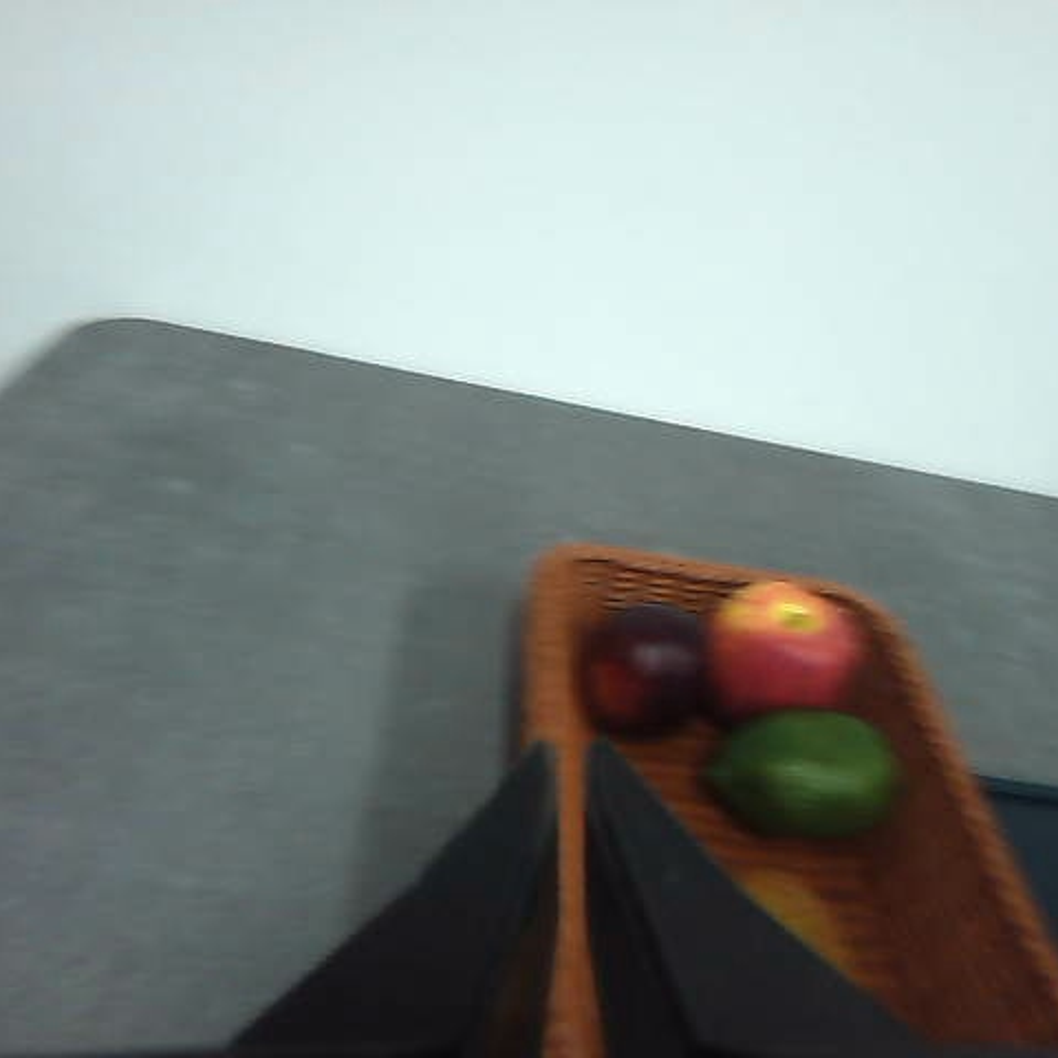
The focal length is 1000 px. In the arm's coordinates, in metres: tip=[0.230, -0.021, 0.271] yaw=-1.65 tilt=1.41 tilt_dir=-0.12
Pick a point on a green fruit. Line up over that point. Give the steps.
Green fruit: pixel (812, 772)
Going straight down, the gripper lands: below the image
Error right in the image ≈ 0.142 m
Error up in the image ≈ 0.225 m
Image right, in the arm's axes = (cos(yaw), sin(yaw)) = (cos(-1.65), sin(-1.65)) = (-0.079, -0.997)
Image up, in the arm's axes = (-sin(yaw), cos(yaw)) = (0.997, -0.079)
Move = error right × image right + error up × image up = 0.142 × (-0.079, -0.997) + 0.225 × (0.997, -0.079) = (0.213, -0.159) m
Goal = tip + move = (0.230, -0.021) + (0.213, -0.159) = (0.443, -0.180) m
Distance to move = √(0.213² + (-0.159)²) = 0.266 m
Lined up already (within 0.02 m)? 0.266 ≥ 0.02, so no
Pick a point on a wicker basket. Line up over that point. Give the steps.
Wicker basket: pixel (931, 915)
Going straight down, the gripper lands: below the image
Error right in the image ≈ 0.191 m
Error up in the image ≈ 0.182 m
Image right, in the arm's axes = (cos(yaw), sin(yaw)) = (cos(-1.65), sin(-1.65)) = (-0.079, -0.997)
Image up, in the arm's axes = (-sin(yaw), cos(yaw)) = (0.997, -0.079)
Move = error right × image right + error up × image up = 0.191 × (-0.079, -0.997) + 0.182 × (0.997, -0.079) = (0.166, -0.205) m
Goal = tip + move = (0.230, -0.021) + (0.166, -0.205) = (0.396, -0.226) m
Distance to move = √(0.166² + (-0.205)²) = 0.264 m
Lined up already (within 0.02 m)? 0.264 ≥ 0.02, so no
